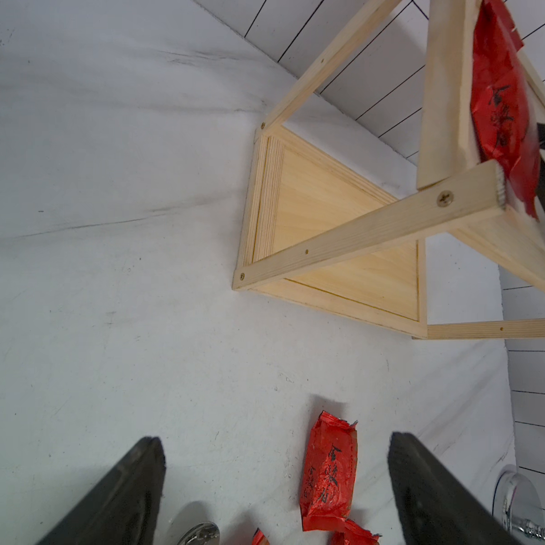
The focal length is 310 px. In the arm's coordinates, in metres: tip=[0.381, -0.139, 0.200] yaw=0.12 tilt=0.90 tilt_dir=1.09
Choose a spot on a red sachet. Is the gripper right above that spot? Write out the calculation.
Red sachet: at (330, 458)
Where the gripper would land: (134, 390)
Error right in the image ≈ 0.179 m
Error up in the image ≈ -0.068 m
Image right, in the arm's axes = (cos(yaw), sin(yaw)) = (cos(0.12), sin(0.12)) = (0.993, 0.120)
Image up, in the arm's axes = (-sin(yaw), cos(yaw)) = (-0.120, 0.993)
Move = error right * image right + error up * image up = 0.179 * (0.993, 0.120) + (-0.068) * (-0.120, 0.993) = (0.186, -0.046) m
Target = tip + move = (0.381, -0.139) + (0.186, -0.046) = (0.567, -0.185) m
Distance to move = sqrt(0.186^2 + (-0.046)^2) = 0.192 m
Lined up (within 0.02 m)? 0.192 >= 0.02, so no
